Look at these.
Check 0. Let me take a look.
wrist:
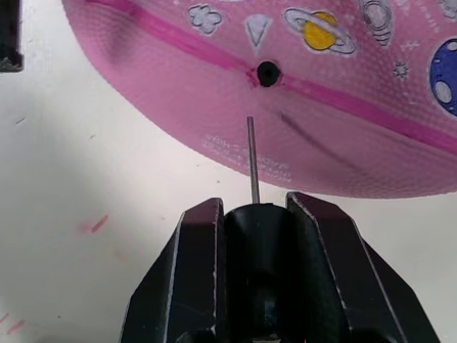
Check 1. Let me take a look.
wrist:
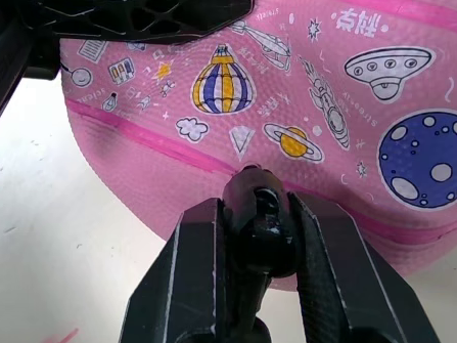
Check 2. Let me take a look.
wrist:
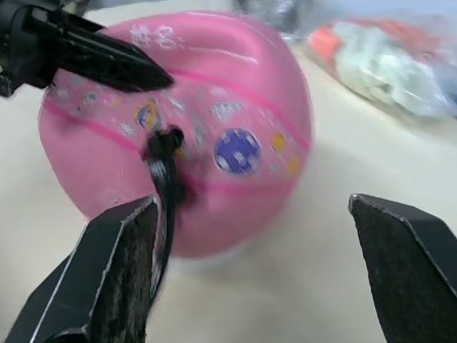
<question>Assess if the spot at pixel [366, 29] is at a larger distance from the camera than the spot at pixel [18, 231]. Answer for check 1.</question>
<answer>No.</answer>
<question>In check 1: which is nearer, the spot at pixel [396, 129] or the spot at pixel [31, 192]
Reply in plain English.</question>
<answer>The spot at pixel [396, 129] is closest.</answer>
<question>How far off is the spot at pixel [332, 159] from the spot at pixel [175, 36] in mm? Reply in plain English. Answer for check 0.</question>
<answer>Roughly 67 mm in a straight line.</answer>
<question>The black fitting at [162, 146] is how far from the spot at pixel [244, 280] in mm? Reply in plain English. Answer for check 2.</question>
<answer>Around 124 mm.</answer>
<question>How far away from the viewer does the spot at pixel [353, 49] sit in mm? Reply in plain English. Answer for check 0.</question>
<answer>Around 114 mm.</answer>
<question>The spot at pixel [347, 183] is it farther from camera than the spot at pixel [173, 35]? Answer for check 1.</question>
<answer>No.</answer>
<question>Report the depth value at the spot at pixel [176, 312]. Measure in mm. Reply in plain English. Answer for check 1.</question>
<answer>That's 61 mm.</answer>
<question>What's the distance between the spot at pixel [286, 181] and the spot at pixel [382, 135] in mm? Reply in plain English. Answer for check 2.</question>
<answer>Close to 263 mm.</answer>
